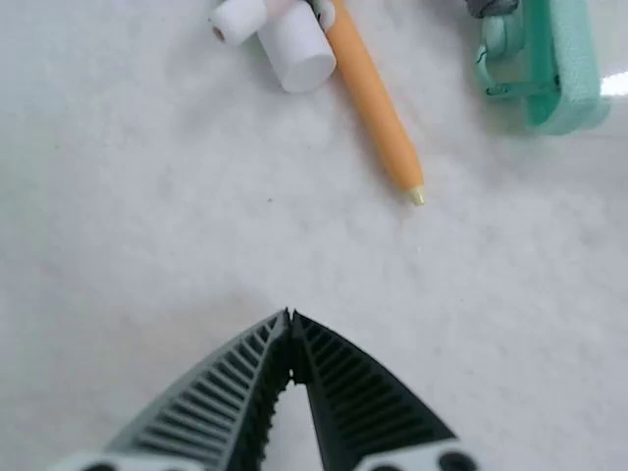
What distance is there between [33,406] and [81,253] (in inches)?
1.95

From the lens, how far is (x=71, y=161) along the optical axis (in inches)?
6.09

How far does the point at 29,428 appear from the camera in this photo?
0.14m

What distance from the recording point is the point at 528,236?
5.78 inches

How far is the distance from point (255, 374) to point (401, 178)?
0.261ft

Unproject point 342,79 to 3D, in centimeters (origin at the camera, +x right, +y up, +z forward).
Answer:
(1.0, 5.6, 15.9)

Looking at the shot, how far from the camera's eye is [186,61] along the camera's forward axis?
0.16 m

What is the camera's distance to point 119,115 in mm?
158

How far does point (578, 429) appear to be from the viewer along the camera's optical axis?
0.442ft

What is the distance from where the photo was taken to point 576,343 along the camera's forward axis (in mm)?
140

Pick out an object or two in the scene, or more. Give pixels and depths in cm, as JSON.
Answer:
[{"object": "white marker", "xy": [295, 47], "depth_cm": 14.3}]

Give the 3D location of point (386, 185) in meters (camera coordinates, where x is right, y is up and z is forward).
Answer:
(0.024, 0.017, 0.151)

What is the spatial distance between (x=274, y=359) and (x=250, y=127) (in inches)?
3.34

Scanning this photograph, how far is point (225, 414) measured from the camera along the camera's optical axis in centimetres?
8.8

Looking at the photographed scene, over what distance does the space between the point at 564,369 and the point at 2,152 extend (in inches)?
7.91
